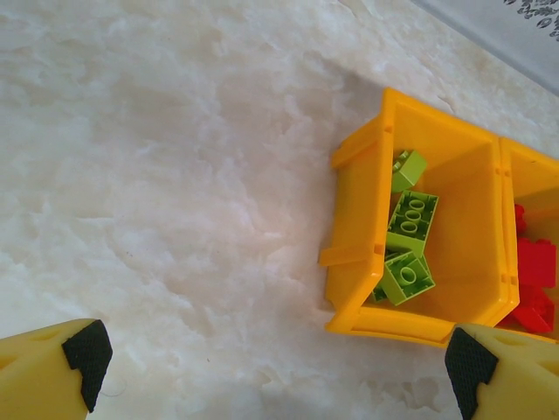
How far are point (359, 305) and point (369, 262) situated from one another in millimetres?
35

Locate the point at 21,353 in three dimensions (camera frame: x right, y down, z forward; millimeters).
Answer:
(-53, 29, 71)

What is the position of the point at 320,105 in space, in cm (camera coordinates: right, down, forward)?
(4.4, -10.3, 32.8)

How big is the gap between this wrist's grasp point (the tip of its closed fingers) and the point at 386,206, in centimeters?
16.0

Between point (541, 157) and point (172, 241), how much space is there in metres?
0.328

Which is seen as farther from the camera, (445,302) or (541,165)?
(541,165)

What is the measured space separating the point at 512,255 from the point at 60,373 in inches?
11.68

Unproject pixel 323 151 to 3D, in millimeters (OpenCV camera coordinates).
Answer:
(46, -56, 317)

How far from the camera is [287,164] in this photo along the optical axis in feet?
0.986

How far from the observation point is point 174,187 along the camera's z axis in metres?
0.261

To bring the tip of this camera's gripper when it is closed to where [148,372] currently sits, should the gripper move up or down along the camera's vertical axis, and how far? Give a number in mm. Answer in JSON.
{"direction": "down", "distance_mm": 71}

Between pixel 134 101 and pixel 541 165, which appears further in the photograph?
pixel 541 165

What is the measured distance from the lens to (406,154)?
1.026 feet

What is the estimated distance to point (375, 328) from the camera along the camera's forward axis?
0.838 feet

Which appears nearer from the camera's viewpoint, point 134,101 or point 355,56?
point 134,101

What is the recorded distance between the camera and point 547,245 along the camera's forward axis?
31.0 centimetres

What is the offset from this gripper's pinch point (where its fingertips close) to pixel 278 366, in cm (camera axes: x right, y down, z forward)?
(0.3, 8.1, 16.5)

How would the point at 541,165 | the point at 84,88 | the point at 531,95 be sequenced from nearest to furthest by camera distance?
the point at 84,88
the point at 541,165
the point at 531,95

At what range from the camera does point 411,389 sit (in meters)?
0.295

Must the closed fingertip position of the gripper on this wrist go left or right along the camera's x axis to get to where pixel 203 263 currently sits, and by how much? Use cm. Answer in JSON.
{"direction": "left", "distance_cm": 5.3}

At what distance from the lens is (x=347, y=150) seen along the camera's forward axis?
0.297 m

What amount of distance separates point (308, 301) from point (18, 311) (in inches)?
7.81

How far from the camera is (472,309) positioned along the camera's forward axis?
26.3 cm

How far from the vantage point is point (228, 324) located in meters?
0.252

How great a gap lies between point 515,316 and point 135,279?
1.092 feet

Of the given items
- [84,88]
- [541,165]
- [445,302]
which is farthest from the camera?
[541,165]

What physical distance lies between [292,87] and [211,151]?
0.105 metres
